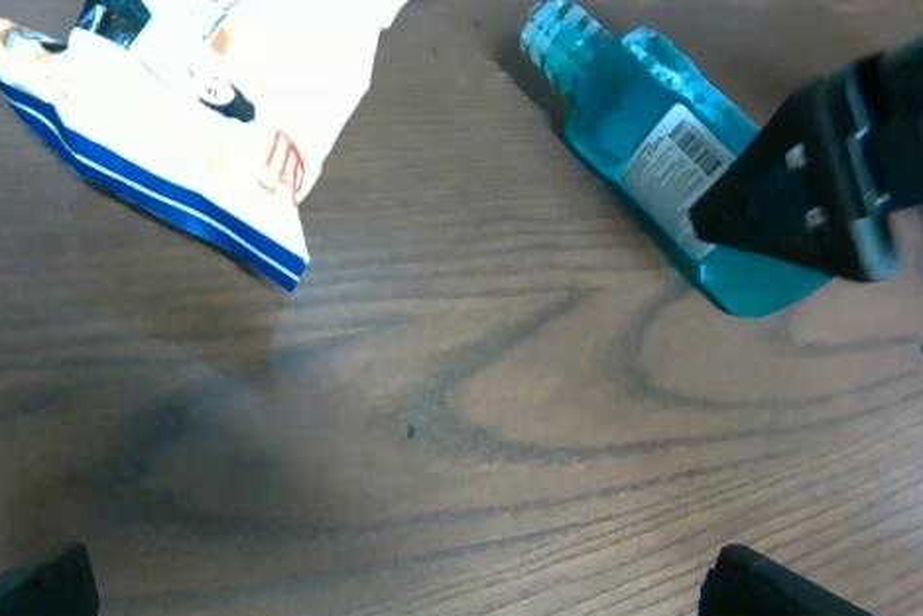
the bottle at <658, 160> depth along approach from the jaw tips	22.4 cm
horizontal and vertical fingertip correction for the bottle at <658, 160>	right: 11.7 cm / up: 2.5 cm
